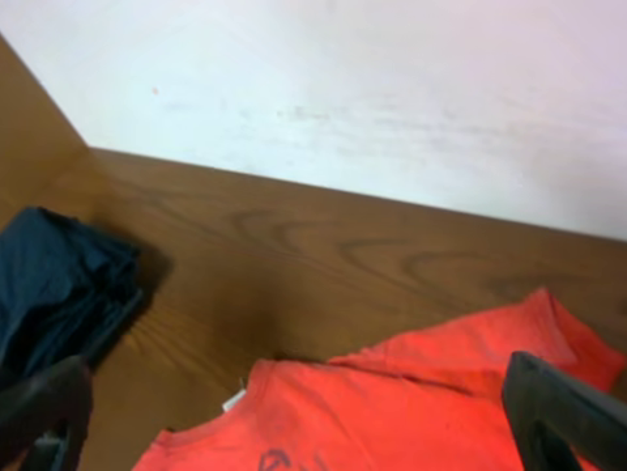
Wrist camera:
Compute the lateral displacement of the shirt near column 392, row 407 from the center of the fingertips.
4 in to the right
What's the z-distance of the shirt near column 392, row 407 from the camera?
18 in
What's the gripper-frame vertical offset between the gripper's line and the shirt near column 392, row 407?
11 in down
